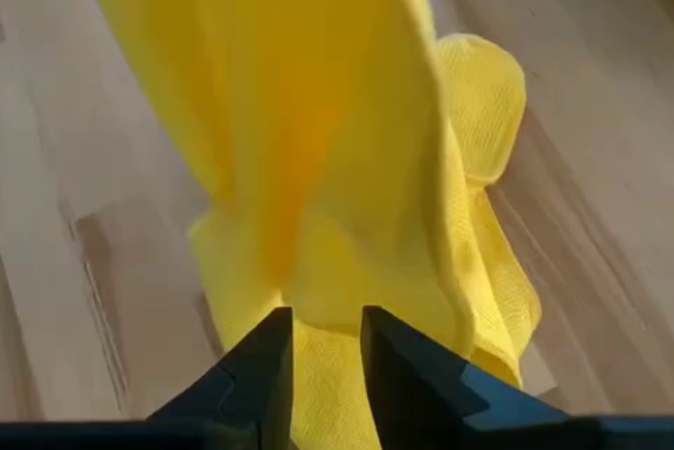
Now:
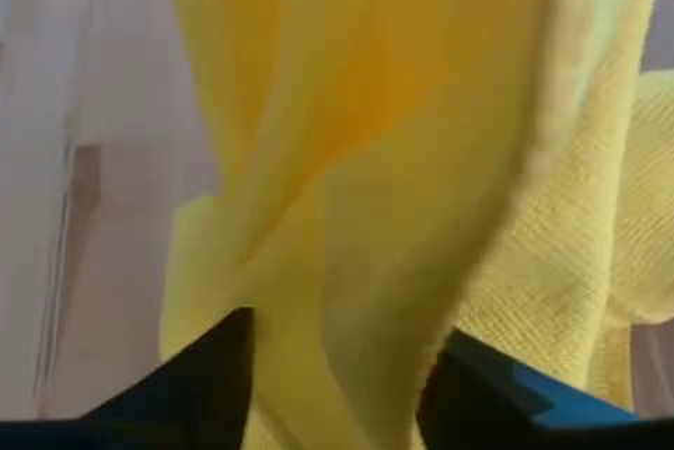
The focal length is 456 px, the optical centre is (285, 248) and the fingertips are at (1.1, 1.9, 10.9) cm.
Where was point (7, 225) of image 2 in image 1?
[44, 298]
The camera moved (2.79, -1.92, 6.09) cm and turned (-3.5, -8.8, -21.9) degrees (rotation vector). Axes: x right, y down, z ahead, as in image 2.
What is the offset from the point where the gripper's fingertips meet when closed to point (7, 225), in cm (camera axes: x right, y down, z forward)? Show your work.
Same point in image 1: (44, 298)
Lens distortion: small
Without the rotation = (44, 298) rotated by (3.5, 8.8, 21.9) degrees = (130, 194)
Disparity in x = 130 - 7 = 123 px
Pixels from centre = 130 - 285 = -155 px
Depth = (focal length · move right - pixels from centre · move ahead) / disparity = (456 · 2.79 - (-155) · 6.09) / 123 = (1272.24 - (-943.95)) / 123 = 2216.19 / 123 = 18.0 cm
Right of the camera = (x - centre x) · depth / focal length = (7 - 285) · 18.0 / 456 = -11.0 cm
Down from the camera = (y - centre y) · depth / focal length = (225 - 248) · 18.0 / 456 = -0.9 cm
From the fingertips = (right, down, depth) - fingertips = (-11.0, -0.9, 18.0) - (1.1, 1.9, 10.9) = (-12.1, -2.8, 7.1) cm
Is that point where the fingertips would close? no
